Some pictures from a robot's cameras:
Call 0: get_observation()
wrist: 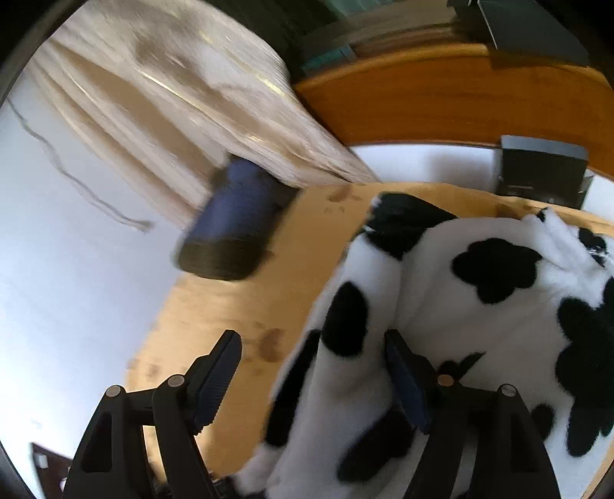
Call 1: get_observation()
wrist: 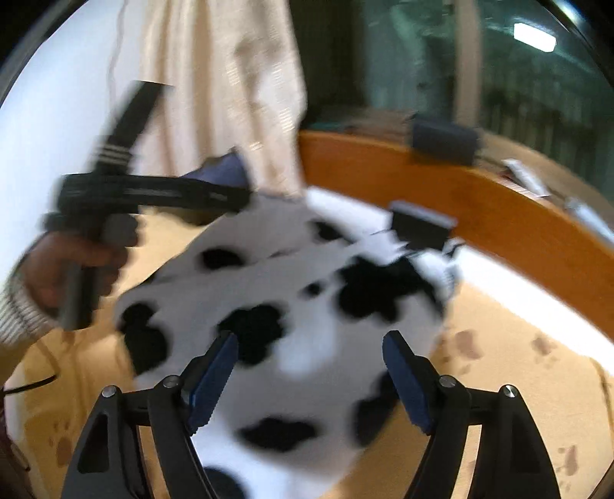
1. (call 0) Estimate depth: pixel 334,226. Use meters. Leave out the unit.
0.316
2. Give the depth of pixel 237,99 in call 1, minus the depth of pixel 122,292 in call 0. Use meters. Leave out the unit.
-0.507
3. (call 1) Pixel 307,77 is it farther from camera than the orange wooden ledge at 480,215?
yep
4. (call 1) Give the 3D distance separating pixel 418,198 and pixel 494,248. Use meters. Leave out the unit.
0.139
